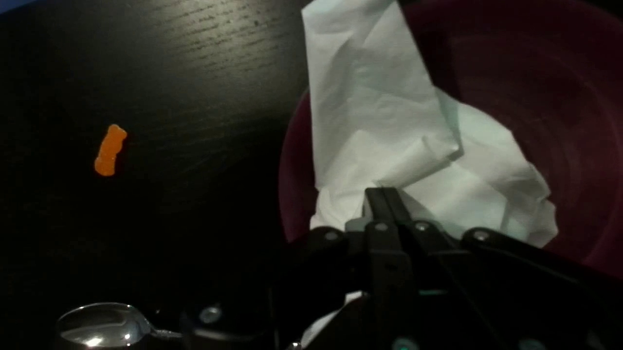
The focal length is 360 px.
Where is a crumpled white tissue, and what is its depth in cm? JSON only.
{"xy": [374, 116], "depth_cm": 16.7}
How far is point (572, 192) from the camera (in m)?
0.177
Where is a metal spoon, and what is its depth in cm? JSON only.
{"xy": [104, 324], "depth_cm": 23.5}
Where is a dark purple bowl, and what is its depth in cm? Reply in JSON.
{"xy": [574, 141], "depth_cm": 17.3}
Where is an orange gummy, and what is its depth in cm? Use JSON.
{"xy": [109, 151], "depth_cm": 22.4}
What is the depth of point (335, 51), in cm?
15.7
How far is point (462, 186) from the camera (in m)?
0.160
